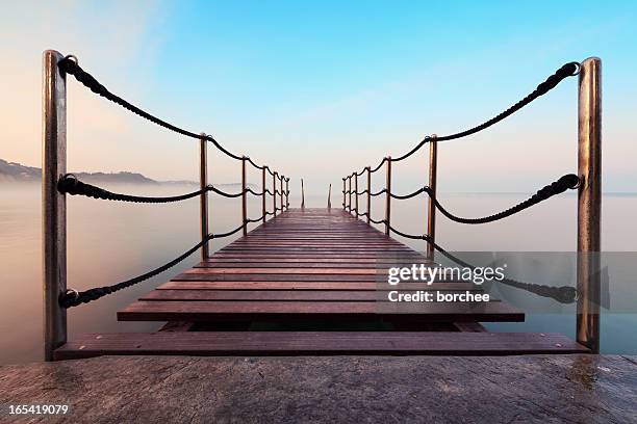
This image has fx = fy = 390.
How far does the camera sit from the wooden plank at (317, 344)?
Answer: Around 131 centimeters.
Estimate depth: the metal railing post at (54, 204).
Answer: Around 129 centimeters.
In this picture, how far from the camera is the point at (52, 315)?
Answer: Around 128 centimeters.
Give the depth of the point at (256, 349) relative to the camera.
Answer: Around 128 centimeters.
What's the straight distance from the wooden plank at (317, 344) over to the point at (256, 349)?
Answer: Around 21 centimeters.
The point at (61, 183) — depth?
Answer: Around 129 centimeters.
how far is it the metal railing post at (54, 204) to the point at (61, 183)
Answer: Around 7 centimeters.
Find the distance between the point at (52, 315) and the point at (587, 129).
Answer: Around 189 centimeters.
